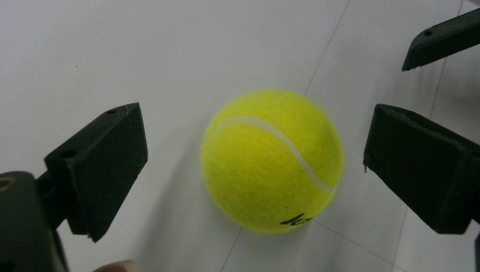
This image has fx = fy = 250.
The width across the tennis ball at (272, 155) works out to 0.058 m.
